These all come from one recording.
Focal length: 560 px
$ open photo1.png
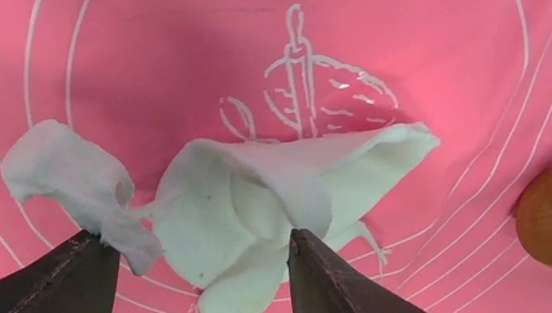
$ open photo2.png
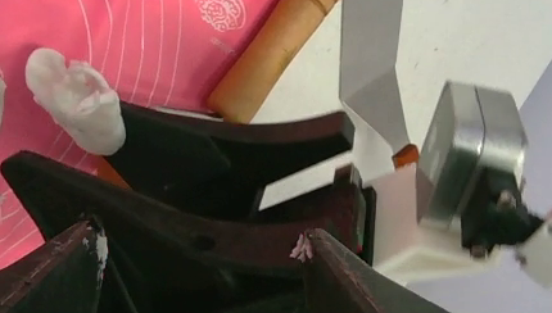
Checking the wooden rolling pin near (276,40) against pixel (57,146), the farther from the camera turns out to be the wooden rolling pin near (276,40).
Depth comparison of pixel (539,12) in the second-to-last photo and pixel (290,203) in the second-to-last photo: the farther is pixel (539,12) in the second-to-last photo.
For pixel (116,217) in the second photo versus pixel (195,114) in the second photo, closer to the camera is pixel (116,217) in the second photo.
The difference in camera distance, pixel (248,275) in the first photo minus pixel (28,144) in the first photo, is 7.7cm.
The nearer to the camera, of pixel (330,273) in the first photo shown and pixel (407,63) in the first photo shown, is pixel (330,273) in the first photo shown.
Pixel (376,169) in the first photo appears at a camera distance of 19.2cm.
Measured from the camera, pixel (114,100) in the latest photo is 22.8cm away.
